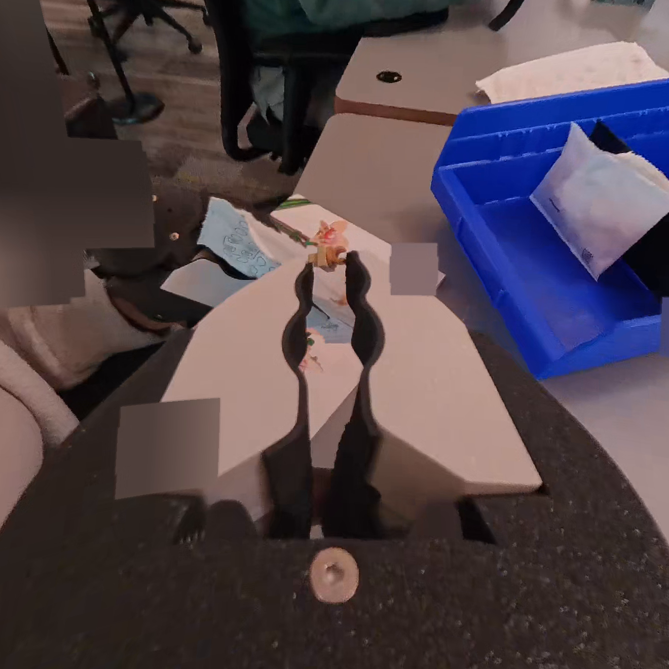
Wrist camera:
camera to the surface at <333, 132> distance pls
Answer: Approx. 47.7 cm
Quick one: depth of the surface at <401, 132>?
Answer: Approx. 47.7 cm
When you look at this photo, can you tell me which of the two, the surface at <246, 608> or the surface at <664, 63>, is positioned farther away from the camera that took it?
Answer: The surface at <664, 63>
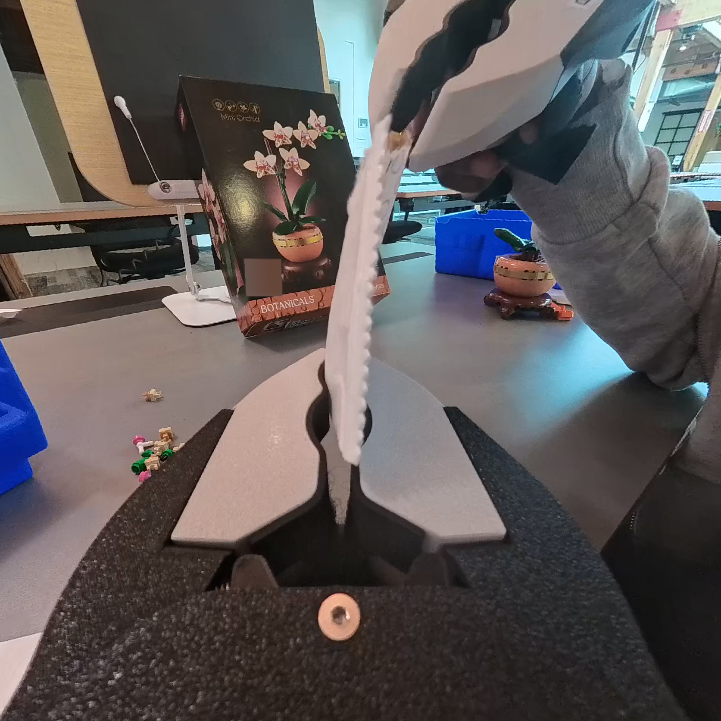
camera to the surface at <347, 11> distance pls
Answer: Approx. 467.2 cm
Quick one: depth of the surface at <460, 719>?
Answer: Approx. 3.9 cm
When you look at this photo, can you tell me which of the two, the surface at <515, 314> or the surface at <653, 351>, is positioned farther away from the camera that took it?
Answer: The surface at <515, 314>
